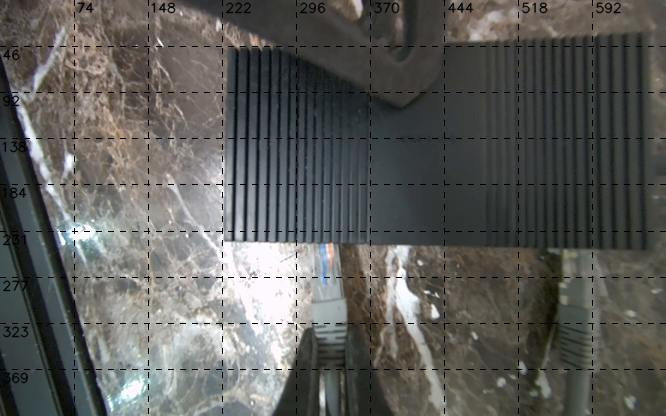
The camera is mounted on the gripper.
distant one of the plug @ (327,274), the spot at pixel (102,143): The spot at pixel (102,143)
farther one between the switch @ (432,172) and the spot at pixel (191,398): The spot at pixel (191,398)
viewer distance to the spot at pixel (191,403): 0.109 meters
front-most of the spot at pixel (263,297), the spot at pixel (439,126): The spot at pixel (439,126)
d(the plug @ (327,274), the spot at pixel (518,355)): 0.090 meters
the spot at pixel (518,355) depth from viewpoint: 0.099 meters
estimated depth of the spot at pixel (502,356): 0.100 meters
